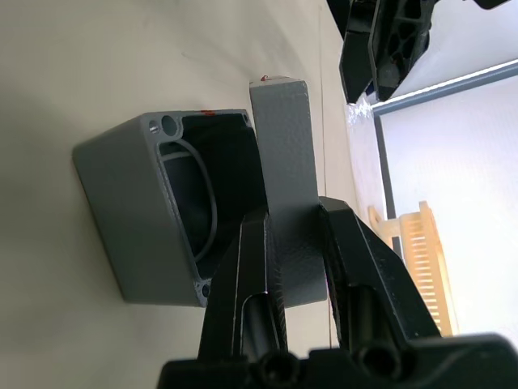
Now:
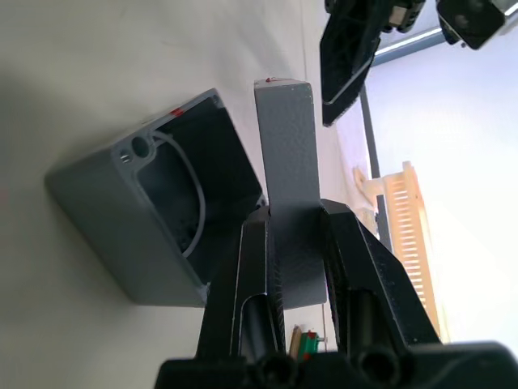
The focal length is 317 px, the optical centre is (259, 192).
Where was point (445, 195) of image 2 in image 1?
[465, 243]
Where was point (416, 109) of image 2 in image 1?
[433, 154]
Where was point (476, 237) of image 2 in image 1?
[500, 290]
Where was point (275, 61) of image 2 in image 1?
hidden
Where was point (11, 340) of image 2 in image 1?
out of view
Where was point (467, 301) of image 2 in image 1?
hidden
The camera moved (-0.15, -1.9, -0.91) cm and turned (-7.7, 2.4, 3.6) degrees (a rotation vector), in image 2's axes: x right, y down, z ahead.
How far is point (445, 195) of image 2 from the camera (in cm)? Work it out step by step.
Same point in image 1: (465, 243)
Lens distortion: small
Corrected for the turn = (465, 243) rotated by (7.7, -2.4, -3.6) degrees = (446, 187)
Disparity in y = 187 − 195 = -8 px, too small to triangulate
Depth ≈ 82.2 cm
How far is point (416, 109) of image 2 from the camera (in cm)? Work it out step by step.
Same point in image 1: (433, 154)
Lens distortion: small
Corrected for the turn = (433, 154) rotated by (7.7, -2.4, -3.6) degrees = (417, 101)
Disparity in y = 101 − 109 = -8 px, too small to triangulate
Depth ≈ 91.2 cm
